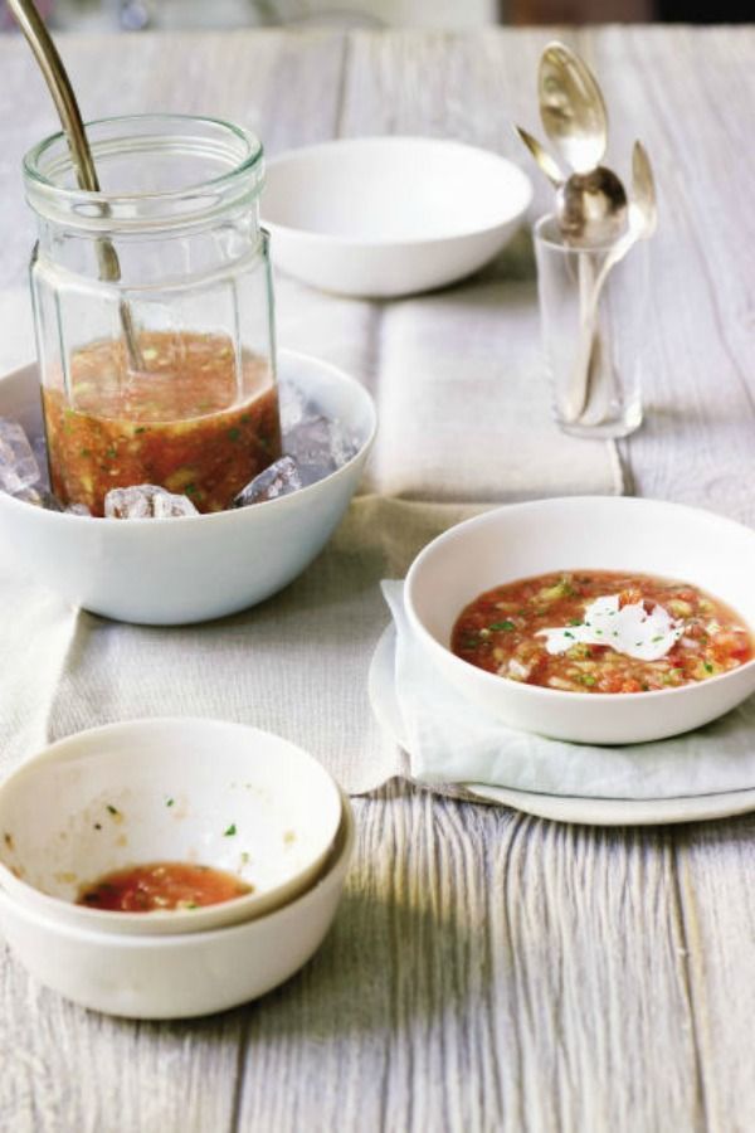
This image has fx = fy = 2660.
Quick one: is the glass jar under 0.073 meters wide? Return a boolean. false
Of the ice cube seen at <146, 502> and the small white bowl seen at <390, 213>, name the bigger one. The small white bowl is bigger.
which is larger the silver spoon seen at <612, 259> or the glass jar bigger is the glass jar
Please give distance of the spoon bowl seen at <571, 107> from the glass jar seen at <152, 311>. Approximately 0.30 meters.
